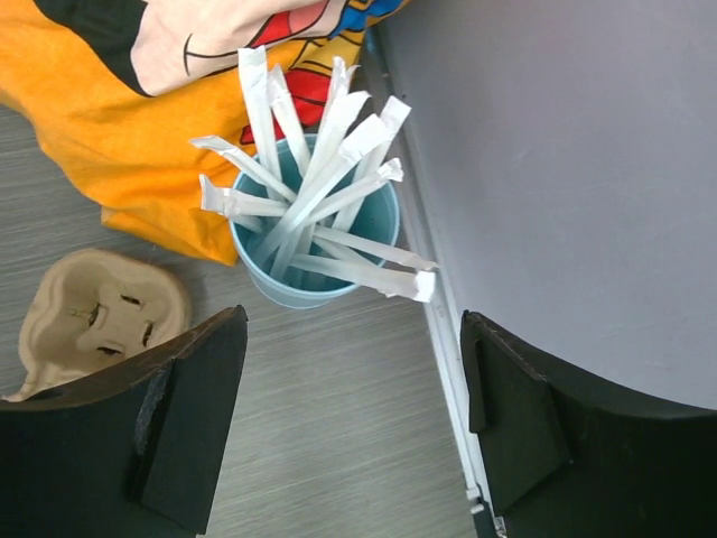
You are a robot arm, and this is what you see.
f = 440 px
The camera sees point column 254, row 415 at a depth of 40 cm.
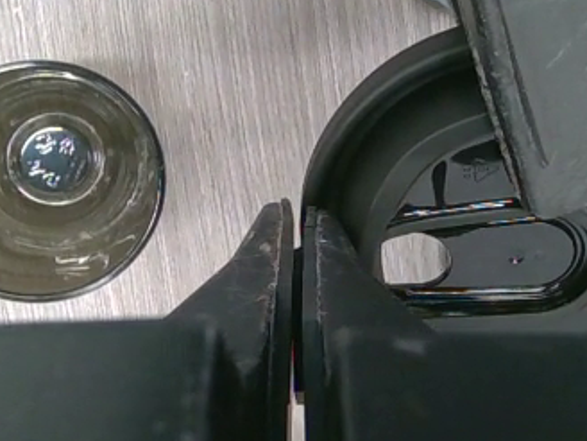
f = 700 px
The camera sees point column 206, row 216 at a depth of 37 cm.
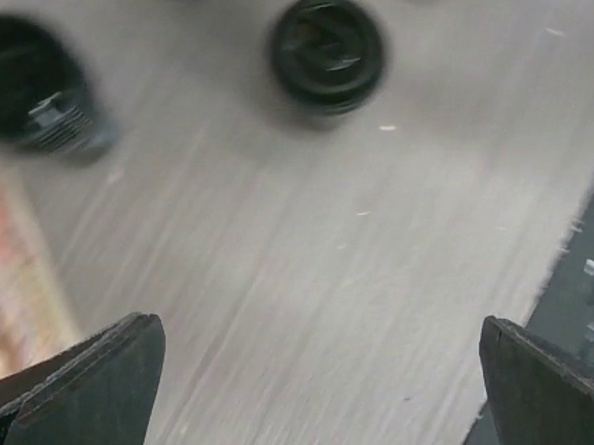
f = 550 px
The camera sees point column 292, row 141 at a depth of 50 cm.
